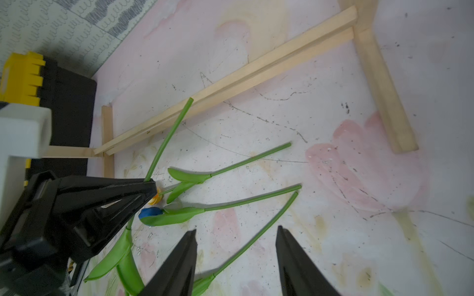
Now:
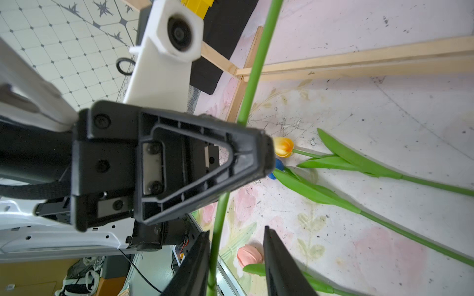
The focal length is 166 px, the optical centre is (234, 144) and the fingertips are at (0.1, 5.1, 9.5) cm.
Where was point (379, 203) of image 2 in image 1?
[211, 197]
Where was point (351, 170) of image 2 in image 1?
[193, 186]
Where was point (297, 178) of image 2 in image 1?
[168, 213]
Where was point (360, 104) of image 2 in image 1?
[182, 141]
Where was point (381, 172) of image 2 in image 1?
[203, 178]
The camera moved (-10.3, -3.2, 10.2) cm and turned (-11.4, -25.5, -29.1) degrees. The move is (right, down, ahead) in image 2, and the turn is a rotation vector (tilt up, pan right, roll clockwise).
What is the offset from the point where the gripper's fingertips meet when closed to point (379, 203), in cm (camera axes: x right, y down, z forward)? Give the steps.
Same point in image 1: (211, 197)
Lens distortion: small
Corrected for the turn = (211, 197) rotated by (11.4, 25.5, 29.1) degrees = (269, 165)
Disparity in x = 269 - 379 = -110 px
Pixels from centre = 269 - 234 = 35 px
Depth = (focal length * move right - pixels from centre * move ahead) / disparity = (166 * (-10.3) - 35 * 10.2) / (-110) = (-1709.8 - 357) / (-110) = -2066.8 / (-110) = 18.8 cm
Right of the camera: about 16.5 cm
Down from the camera: about 6.3 cm
Offset = (right, down, depth) - fingertips = (16.5, 6.3, 18.8) - (0.1, 5.1, 9.5) = (16.4, 1.2, 9.3) cm
Between the fingers? no
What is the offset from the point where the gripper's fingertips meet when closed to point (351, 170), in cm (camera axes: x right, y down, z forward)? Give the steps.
Same point in image 1: (193, 186)
Lens distortion: small
Corrected for the turn = (193, 186) rotated by (11.4, 25.5, 29.1) degrees = (259, 147)
Disparity in x = 259 - 351 = -92 px
Pixels from centre = 259 - 234 = 25 px
Depth = (focal length * move right - pixels from centre * move ahead) / disparity = (166 * (-10.3) - 25 * 10.2) / (-92) = (-1709.8 - 255) / (-92) = -1964.8 / (-92) = 21.4 cm
Right of the camera: about 15.1 cm
Down from the camera: about 3.1 cm
Offset = (right, down, depth) - fingertips = (15.1, 3.1, 21.4) - (0.1, 5.1, 9.5) = (15.0, -2.0, 11.9) cm
Between the fingers? no
